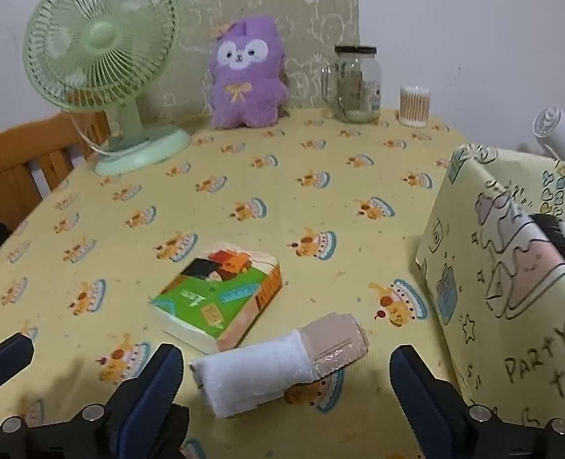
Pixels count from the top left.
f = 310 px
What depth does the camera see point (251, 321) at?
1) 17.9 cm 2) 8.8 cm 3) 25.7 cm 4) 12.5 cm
1) 17.9 cm

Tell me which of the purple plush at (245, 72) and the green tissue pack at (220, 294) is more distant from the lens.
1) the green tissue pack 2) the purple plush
2) the purple plush

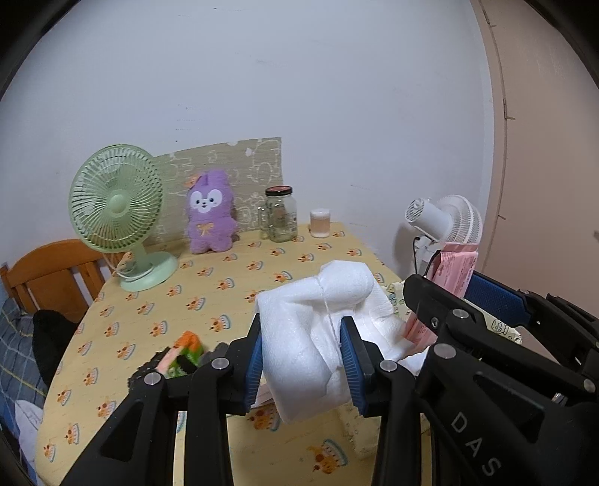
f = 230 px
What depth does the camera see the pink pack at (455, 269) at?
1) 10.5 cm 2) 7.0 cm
1) 10.5 cm

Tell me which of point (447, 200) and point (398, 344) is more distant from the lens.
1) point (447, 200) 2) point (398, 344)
1) point (447, 200)

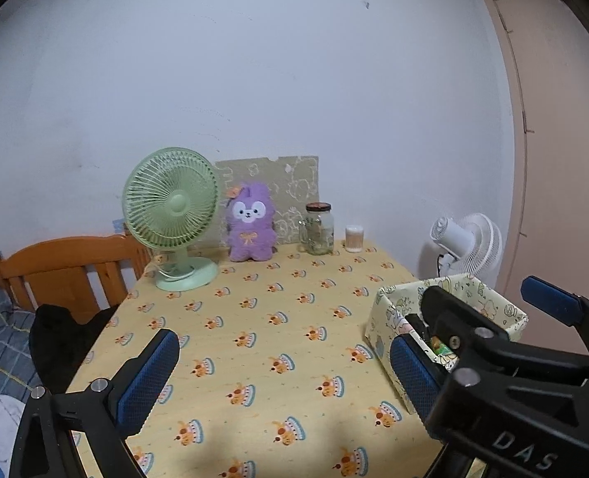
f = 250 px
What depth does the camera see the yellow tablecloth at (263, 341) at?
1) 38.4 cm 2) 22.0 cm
1) 38.4 cm

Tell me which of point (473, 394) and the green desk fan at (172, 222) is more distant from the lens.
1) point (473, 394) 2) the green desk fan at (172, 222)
2) the green desk fan at (172, 222)

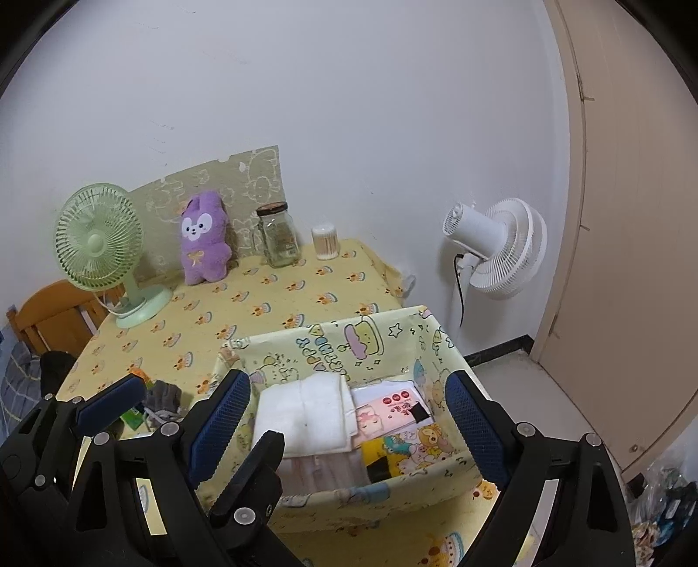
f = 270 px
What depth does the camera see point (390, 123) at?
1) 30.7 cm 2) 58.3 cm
2) 58.3 cm

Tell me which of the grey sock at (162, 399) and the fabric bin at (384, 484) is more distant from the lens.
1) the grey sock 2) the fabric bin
1) the grey sock

